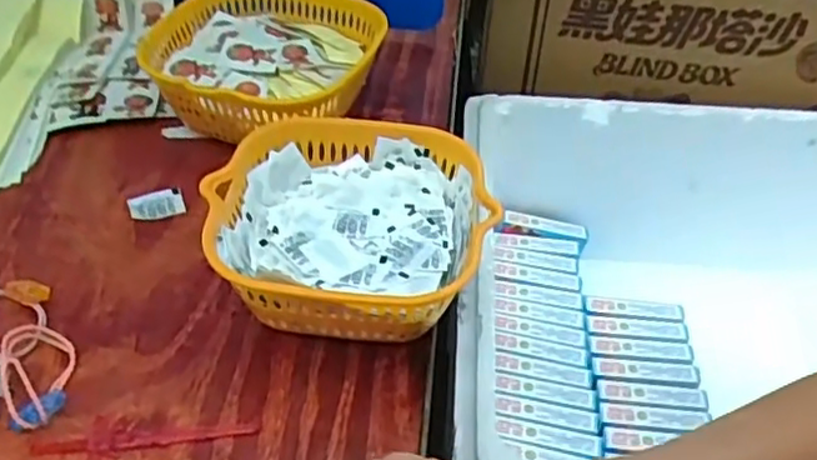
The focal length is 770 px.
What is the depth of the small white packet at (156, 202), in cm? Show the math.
Edges: (129, 212), (183, 199)
True span ≈ 3.5 cm
Span in the image = sqrt((183 - 129)^2 + (212 - 199)^2) = 56 px
Distance from the camera = focal length * true span / span in the image = 770 * 3.5 / 56 = 48.1 cm
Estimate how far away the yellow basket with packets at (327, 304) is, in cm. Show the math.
Edges: (203, 223), (499, 221)
True span ≈ 15.9 cm
Span in the image = sqrt((499 - 203)^2 + (223 - 221)^2) = 296 px
Distance from the camera = focal length * true span / span in the image = 770 * 15.9 / 296 = 41.4 cm
